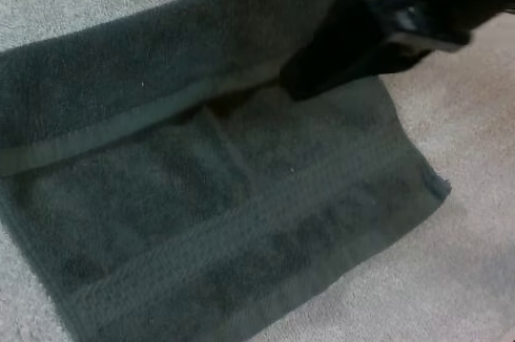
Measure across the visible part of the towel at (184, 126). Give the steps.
Real size: about 18.9 cm
Endpoints: (125, 18), (286, 313)
Size in pixels = sqrt((286 - 125)^2 + (313 - 18)^2) = 336 px
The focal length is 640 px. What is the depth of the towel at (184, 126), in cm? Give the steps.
Distance = focal length * real size / size in pixels = 640 * 18.9 / 336 = 36.0 cm
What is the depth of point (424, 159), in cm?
43.9
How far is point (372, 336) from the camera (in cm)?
38.0
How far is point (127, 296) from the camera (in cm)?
33.1
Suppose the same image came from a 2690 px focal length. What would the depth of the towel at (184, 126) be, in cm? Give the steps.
Distance = focal length * real size / size in pixels = 2690 * 18.9 / 336 = 151.3 cm
